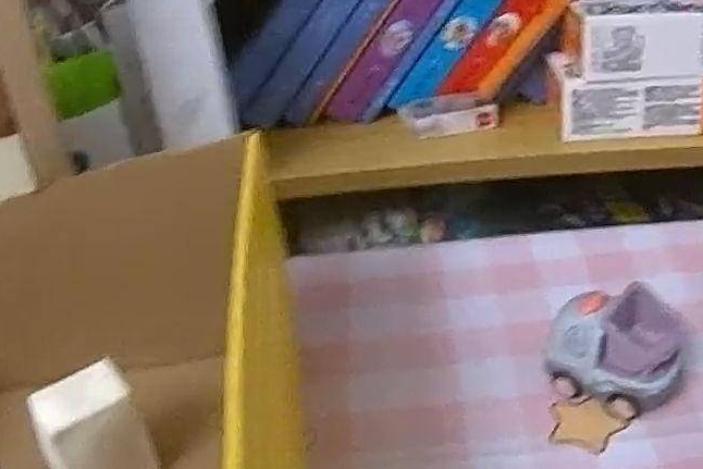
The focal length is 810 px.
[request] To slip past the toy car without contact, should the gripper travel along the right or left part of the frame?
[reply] left
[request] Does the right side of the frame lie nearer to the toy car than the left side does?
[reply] yes
